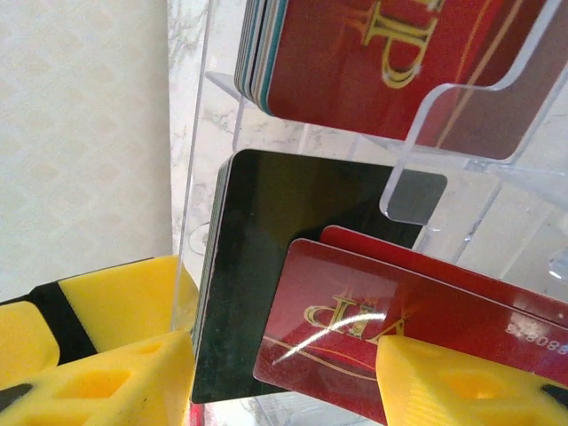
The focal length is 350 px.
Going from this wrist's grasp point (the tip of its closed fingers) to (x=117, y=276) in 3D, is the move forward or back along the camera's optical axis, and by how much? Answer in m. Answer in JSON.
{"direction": "forward", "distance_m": 0.038}

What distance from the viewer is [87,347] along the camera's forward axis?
0.451ft

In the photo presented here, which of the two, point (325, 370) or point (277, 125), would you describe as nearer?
point (325, 370)

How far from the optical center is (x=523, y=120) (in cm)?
7.4

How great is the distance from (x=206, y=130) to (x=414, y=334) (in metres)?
0.318

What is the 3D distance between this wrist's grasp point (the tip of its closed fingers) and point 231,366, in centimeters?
1.7

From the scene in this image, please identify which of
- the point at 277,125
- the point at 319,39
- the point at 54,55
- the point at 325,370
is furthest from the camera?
the point at 54,55

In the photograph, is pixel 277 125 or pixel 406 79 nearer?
pixel 406 79

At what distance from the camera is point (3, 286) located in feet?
1.443

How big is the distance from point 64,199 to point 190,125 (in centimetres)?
20.9

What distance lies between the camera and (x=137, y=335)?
130mm

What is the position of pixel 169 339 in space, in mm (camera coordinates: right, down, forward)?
(-28, 30, 84)

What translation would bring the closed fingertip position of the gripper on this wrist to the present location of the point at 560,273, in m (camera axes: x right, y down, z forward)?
(0.084, -0.018, 0.012)

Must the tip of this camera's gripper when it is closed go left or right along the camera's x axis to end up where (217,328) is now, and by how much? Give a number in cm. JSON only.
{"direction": "left", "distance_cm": 1.8}

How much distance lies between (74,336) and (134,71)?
0.443 metres

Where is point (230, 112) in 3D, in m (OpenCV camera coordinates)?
(-0.047, -0.090, 0.304)

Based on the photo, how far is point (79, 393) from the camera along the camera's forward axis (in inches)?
2.68

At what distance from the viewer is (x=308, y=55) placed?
6.3 cm

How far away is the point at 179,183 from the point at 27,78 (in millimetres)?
220

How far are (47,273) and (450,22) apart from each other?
0.540 meters

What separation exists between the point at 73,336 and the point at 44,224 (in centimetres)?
39.0

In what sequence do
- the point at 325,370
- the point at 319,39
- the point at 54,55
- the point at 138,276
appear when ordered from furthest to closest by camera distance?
the point at 54,55, the point at 138,276, the point at 325,370, the point at 319,39

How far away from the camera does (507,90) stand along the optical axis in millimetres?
70

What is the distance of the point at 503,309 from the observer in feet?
0.253

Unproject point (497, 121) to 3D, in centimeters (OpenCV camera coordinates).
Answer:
(4.5, -2.0, 7.3)

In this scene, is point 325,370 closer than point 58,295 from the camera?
Yes

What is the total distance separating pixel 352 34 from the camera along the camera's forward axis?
6.2 cm
